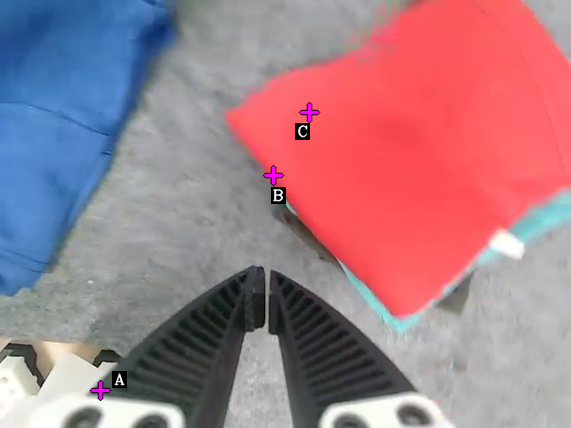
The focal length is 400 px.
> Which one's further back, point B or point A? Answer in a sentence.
Checking point B against point A, the farther from the camera turns out to be point B.
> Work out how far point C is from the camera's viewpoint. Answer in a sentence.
The image puts point C at a depth of 20.7 centimeters.
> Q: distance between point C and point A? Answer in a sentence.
The direct distance between point C and point A works out to 16.1 centimeters.
